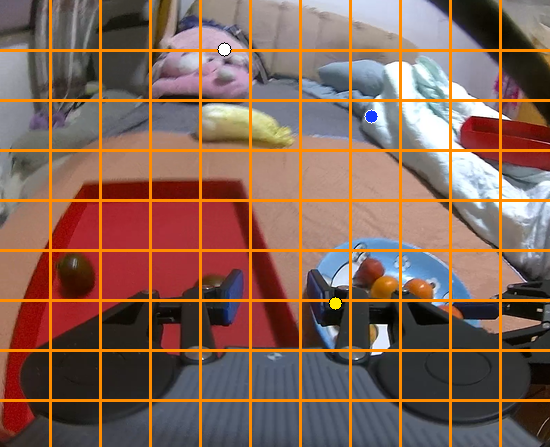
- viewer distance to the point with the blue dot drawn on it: 28 inches
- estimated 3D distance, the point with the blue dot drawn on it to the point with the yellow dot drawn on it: 30 inches
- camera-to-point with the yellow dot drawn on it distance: 4 inches
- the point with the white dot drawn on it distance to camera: 40 inches
